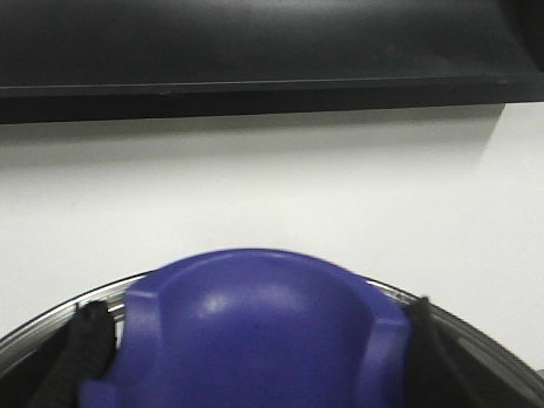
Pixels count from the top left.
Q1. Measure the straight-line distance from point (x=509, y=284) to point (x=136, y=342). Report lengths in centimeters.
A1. about 53.8 cm

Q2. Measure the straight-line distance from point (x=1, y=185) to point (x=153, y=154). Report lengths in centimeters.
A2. about 10.6 cm

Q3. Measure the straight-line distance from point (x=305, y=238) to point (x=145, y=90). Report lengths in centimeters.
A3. about 20.3 cm

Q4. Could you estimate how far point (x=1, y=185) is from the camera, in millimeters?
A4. about 398 mm

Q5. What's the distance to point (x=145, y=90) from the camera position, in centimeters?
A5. about 34.3 cm

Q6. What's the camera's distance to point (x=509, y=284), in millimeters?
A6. about 576 mm

